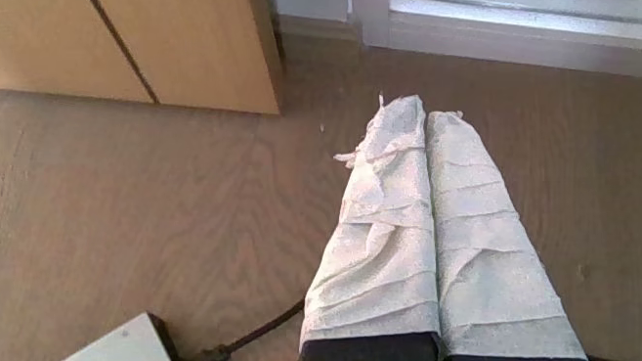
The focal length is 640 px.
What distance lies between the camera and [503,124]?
80.0 cm

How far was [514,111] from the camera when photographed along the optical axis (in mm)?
806

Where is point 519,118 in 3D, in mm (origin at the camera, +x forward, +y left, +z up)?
(801, -257, 80)

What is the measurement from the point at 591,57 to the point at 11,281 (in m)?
0.770

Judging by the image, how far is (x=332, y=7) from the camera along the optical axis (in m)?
0.775

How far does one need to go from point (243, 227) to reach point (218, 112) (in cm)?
16.1

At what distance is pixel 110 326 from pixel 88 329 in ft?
0.083

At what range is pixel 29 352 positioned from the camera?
2.412ft

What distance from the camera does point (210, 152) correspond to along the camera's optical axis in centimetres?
81.1

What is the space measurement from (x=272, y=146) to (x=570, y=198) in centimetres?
37.4

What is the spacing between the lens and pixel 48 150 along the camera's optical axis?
2.708 feet

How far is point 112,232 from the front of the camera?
78.0 centimetres

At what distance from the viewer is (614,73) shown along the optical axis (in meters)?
0.818

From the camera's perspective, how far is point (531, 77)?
0.823m

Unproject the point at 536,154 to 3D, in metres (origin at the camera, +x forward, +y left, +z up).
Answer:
(0.781, -0.273, 0.034)

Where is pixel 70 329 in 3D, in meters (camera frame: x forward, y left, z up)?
(0.740, 0.282, -0.167)

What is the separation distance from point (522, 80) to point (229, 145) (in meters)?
0.394

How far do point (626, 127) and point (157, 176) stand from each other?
0.599m
